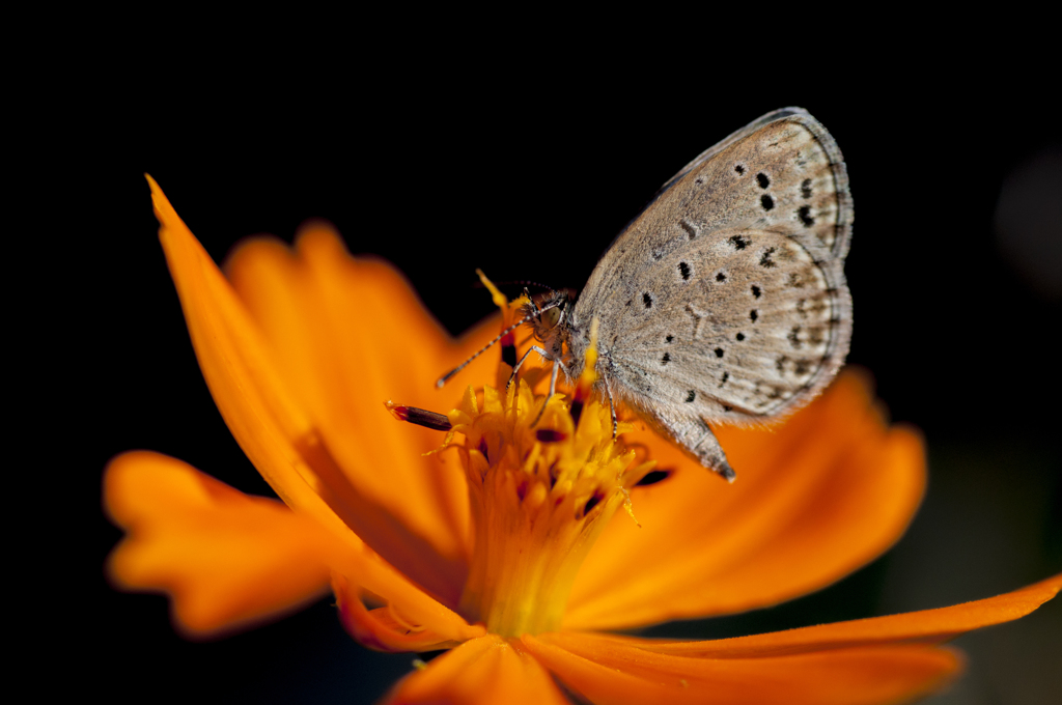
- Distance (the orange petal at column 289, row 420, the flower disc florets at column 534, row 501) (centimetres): 1
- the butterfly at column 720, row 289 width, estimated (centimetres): 1
